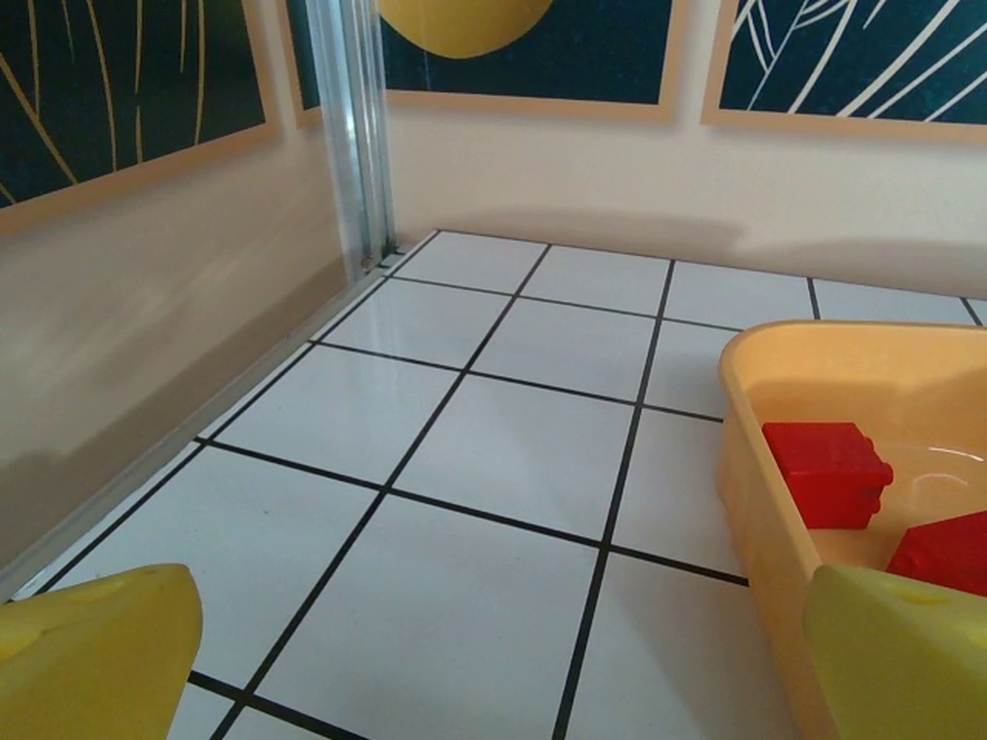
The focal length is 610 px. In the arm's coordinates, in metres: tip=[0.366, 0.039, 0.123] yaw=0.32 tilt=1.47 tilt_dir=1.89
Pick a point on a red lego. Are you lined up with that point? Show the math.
Red lego: at (825, 469)
Spot straight below the gripper: below the picture
Offset right in the picture ~ 0.129 m
Offset up in the picture ~ 0.119 m
Picture right, in the arm's axes = (cos(yaw), sin(yaw)) = (cos(0.32), sin(0.32)) = (0.949, 0.315)
Picture up, in the arm's axes = (-sin(yaw), cos(yaw)) = (-0.315, 0.949)
Move = offset right * picture right + offset up * picture up = 0.129 * (0.949, 0.315) + 0.119 * (-0.315, 0.949) = (0.085, 0.154) m
Goal = tip + move = (0.366, 0.039) + (0.085, 0.154) = (0.451, 0.193) m
Length of the move = sqrt(0.085**2 + 0.154**2) = 0.176 m
Lined up (within 0.02 m)? 0.176 >= 0.02, so no
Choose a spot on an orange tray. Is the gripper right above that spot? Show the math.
Orange tray: at (756, 463)
Spot straight below the gripper: below the picture
Offset right in the picture ~ 0.085 m
Offset up in the picture ~ 0.090 m
Picture right, in the arm's axes = (cos(yaw), sin(yaw)) = (cos(0.32), sin(0.32)) = (0.949, 0.315)
Picture up, in the arm's axes = (-sin(yaw), cos(yaw)) = (-0.315, 0.949)
Move = offset right * picture right + offset up * picture up = 0.085 * (0.949, 0.315) + 0.090 * (-0.315, 0.949) = (0.052, 0.112) m
Goal = tip + move = (0.366, 0.039) + (0.052, 0.112) = (0.418, 0.151) m
Length of the move = sqrt(0.052**2 + 0.112**2) = 0.123 m
Lined up (within 0.02 m)? 0.123 >= 0.02, so no
